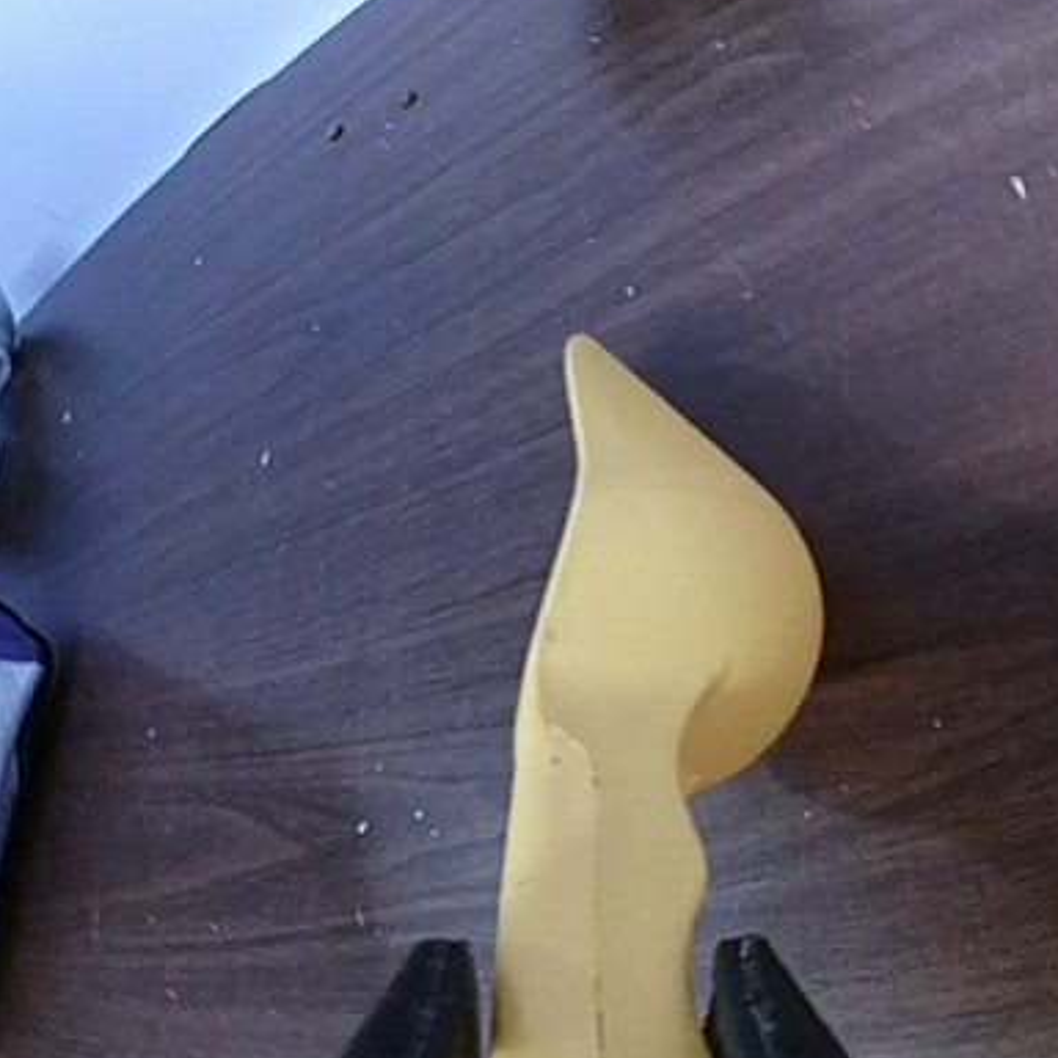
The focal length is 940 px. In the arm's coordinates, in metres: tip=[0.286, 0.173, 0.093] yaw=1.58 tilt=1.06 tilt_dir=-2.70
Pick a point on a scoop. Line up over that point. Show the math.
Scoop: at (659, 610)
Spot straight below the gripper: (591, 978)
Error right in the picture ≈ -0.001 m
Error up in the picture ≈ 0.050 m
Picture right, in the arm's axes = (cos(yaw), sin(yaw)) = (cos(1.58), sin(1.58)) = (-0.009, 1.000)
Picture up, in the arm's axes = (-sin(yaw), cos(yaw)) = (-1.000, -0.009)
Move = error right × picture right + error up × picture up = -0.001 × (-0.009, 1.000) + 0.050 × (-1.000, -0.009) = (-0.050, -0.001) m
New position = tip + move = (0.286, 0.173) + (-0.050, -0.001) = (0.236, 0.172) m
Length of the move = √((-0.050)² + (-0.001)²) = 0.050 m
Lined up before the move (within 0.02 m)? 0.050 ≥ 0.02, so no
